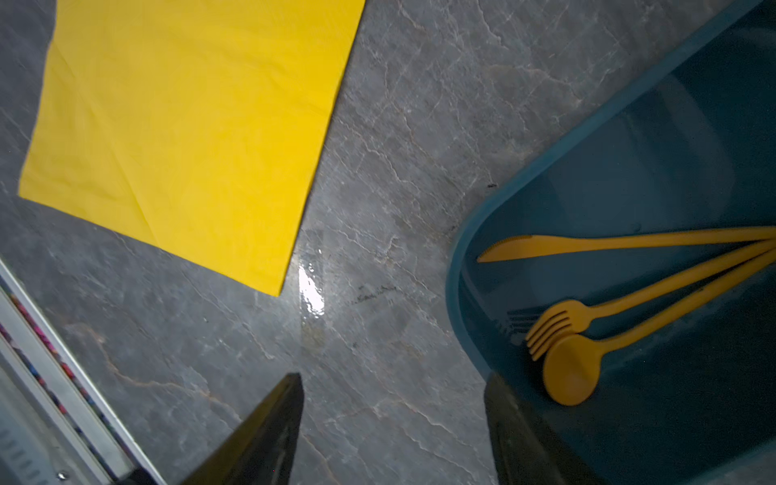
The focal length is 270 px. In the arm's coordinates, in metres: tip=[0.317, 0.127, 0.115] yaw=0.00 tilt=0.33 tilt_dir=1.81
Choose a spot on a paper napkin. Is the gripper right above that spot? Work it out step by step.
Paper napkin: pixel (185, 125)
Spot straight below the gripper: (400, 286)
Gap right in the picture: about -0.151 m
Gap up in the picture: about 0.106 m
Picture right, in the arm's axes = (cos(yaw), sin(yaw)) = (cos(0.00), sin(0.00)) = (1.000, 0.000)
Picture up, in the arm's axes = (-sin(yaw), cos(yaw)) = (0.000, 1.000)
Move = gap right * picture right + gap up * picture up = -0.151 * (1.000, 0.000) + 0.106 * (0.000, 1.000) = (-0.151, 0.106) m
New position = tip + move = (0.317, 0.127) + (-0.151, 0.106) = (0.166, 0.233) m
Distance to move = sqrt((-0.151)^2 + 0.106^2) = 0.184 m
Lined up (within 0.02 m)? 0.184 >= 0.02, so no
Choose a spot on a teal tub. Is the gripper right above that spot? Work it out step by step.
Teal tub: pixel (672, 146)
Spot straight below the gripper: (400, 286)
Gap right in the picture: about 0.166 m
Gap up in the picture: about 0.089 m
Picture right, in the arm's axes = (cos(yaw), sin(yaw)) = (cos(0.00), sin(0.00)) = (1.000, 0.000)
Picture up, in the arm's axes = (-sin(yaw), cos(yaw)) = (0.000, 1.000)
Move = gap right * picture right + gap up * picture up = 0.166 * (1.000, 0.000) + 0.089 * (0.000, 1.000) = (0.166, 0.089) m
New position = tip + move = (0.317, 0.127) + (0.166, 0.089) = (0.483, 0.216) m
Distance to move = sqrt(0.166^2 + 0.089^2) = 0.188 m
Lined up (within 0.02 m)? 0.188 >= 0.02, so no
